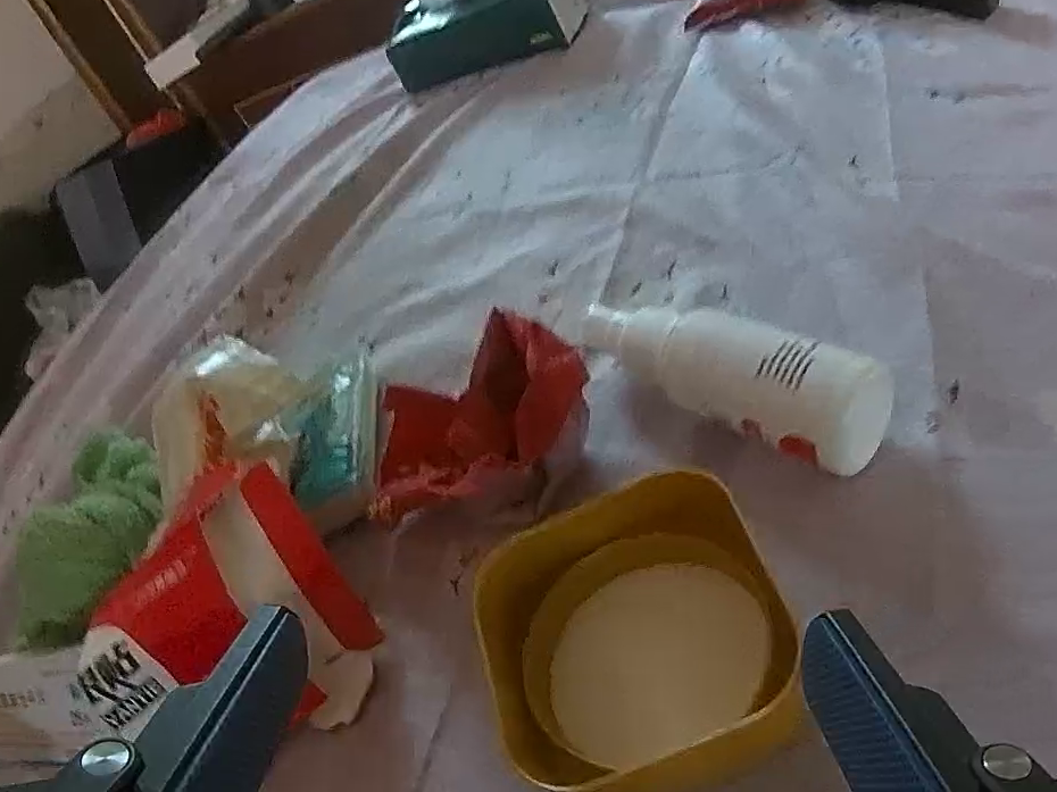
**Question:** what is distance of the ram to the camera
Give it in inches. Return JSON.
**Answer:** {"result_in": null}

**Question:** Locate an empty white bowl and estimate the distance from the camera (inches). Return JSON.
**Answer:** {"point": null, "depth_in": null}

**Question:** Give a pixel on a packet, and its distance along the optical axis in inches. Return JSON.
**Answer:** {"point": [202, 605], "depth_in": 6.4}

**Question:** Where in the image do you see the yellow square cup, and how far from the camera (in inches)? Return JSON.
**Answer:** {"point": [639, 639], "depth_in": 6.0}

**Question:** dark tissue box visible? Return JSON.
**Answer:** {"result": true}

